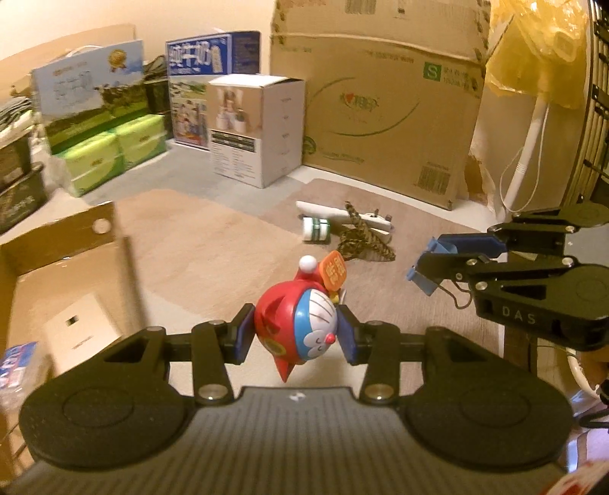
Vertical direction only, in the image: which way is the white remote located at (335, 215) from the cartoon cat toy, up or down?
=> up
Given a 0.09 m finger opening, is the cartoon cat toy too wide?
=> no
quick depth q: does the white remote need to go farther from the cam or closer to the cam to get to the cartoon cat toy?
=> closer
